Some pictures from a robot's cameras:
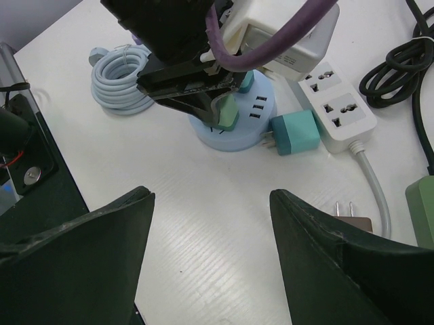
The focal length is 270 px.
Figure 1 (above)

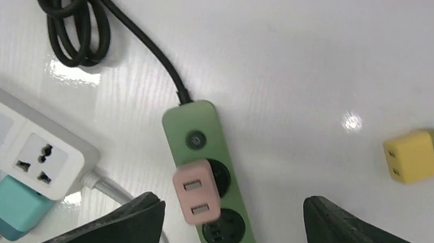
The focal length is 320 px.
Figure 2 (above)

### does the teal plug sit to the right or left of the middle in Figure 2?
Left

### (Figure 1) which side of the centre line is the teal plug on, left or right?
Right

